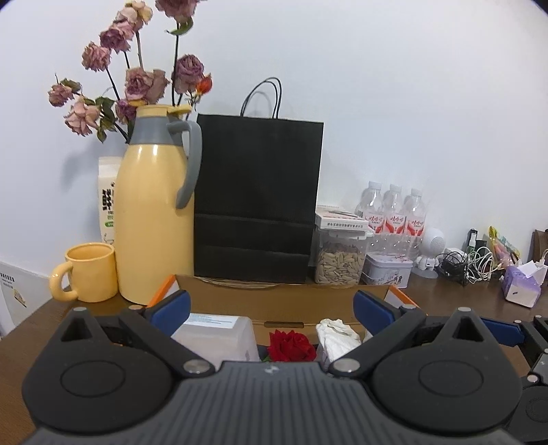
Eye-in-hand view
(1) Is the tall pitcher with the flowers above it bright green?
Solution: No, the pitcher is yellow with a grey handle and top.
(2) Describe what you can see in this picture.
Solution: Your black gripper fingers are in front of an open cardboard box on a wooden table, with a yellow mug, a tall yellow pitcher of flowers, a black bag, plastic bottles and containers around it against a white wall.
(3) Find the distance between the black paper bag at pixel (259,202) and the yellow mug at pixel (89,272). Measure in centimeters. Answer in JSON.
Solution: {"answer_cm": 33.8}
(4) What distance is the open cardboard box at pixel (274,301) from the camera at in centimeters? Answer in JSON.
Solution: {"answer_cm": 35.6}
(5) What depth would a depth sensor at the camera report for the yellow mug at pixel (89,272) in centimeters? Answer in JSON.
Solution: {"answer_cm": 32.7}
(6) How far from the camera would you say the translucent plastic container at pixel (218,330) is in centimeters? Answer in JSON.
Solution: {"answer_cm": 20.1}
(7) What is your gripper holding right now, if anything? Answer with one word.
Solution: Nothing
